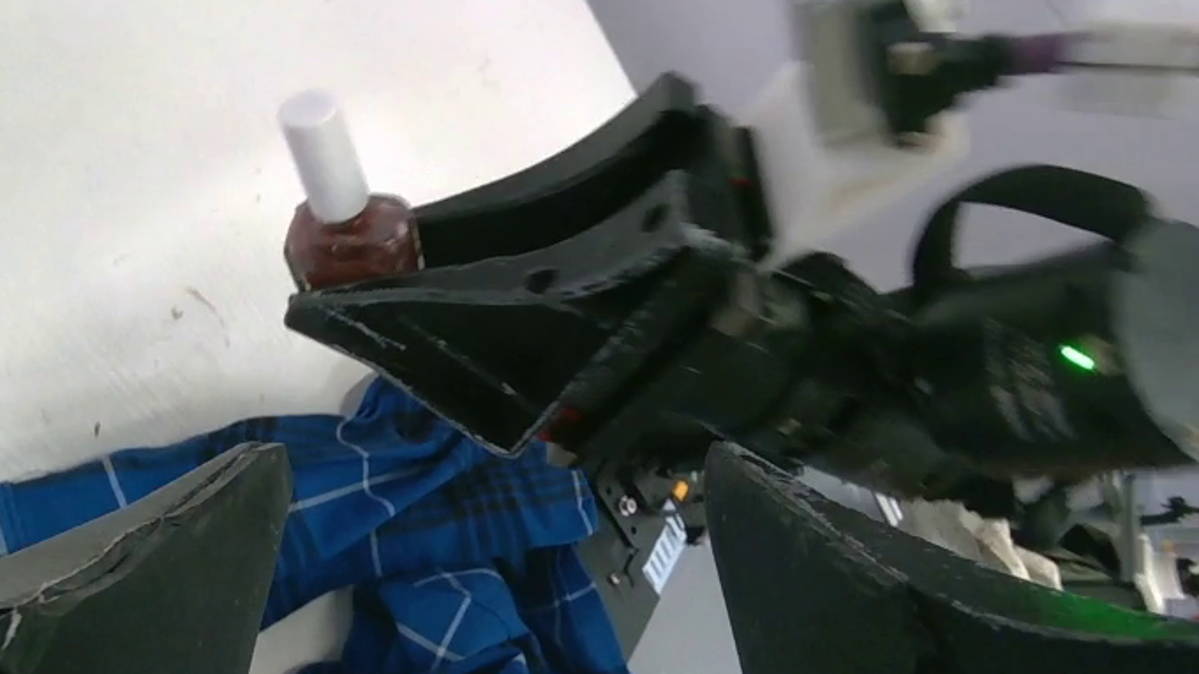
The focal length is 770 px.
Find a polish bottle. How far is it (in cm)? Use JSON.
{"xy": [351, 233], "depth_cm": 20.8}
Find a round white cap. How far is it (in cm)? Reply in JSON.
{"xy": [311, 119], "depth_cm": 18.4}
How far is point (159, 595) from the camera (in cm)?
9.6
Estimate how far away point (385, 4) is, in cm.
52.1
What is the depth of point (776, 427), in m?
0.22
